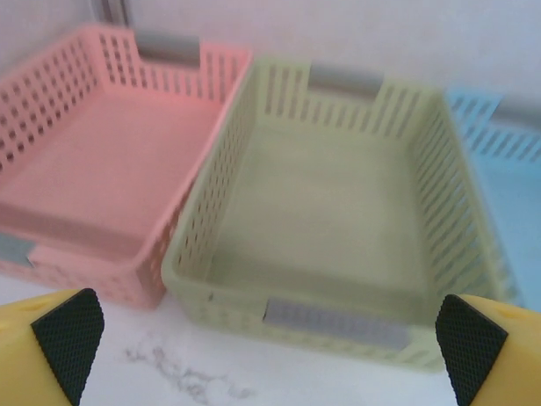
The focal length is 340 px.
**Question:** I'd like the distance from the camera to the blue basket at [514, 196]. Measure in cm. Round it. Use a full sentence.
**Answer:** The distance between the lens and the blue basket at [514, 196] is 39cm.

**Question:** From the point at [427, 22], how far is the point at [522, 304] in cm? Round it. Use a full sentence.
**Answer:** In the real scene, the point at [427, 22] and the point at [522, 304] are separated by 30cm, point to point.

**Question:** I want to know how far the point at [427, 22] is from the camera. Measure in cm. Round it. Answer in a sentence.
**Answer:** The distance between the camera and the point at [427, 22] comes out to 36cm.

**Question:** If I'm looking through this camera, how far away is the point at [522, 304] in cm? Round it. Use a full sentence.
**Answer:** In camera coordinates, the point at [522, 304] has a depth of 21cm.

**Question:** what is distance between the point at [480, 376] and the blue basket at [514, 196]
Measure in cm. Round it. Use a full sentence.
**Answer:** The blue basket at [514, 196] lies at a distance from the point at [480, 376] of about 39cm.

**Question:** How far is the point at [432, 364] to the point at [514, 163] in cm? Round it. Use a full sentence.
**Answer:** distance from the point at [432, 364] to the point at [514, 163] is roughly 30cm

**Question:** I need to know: is the point at [432, 364] nearer the camera than the point at [480, 376] is? Return a boolean.
**Answer:** false

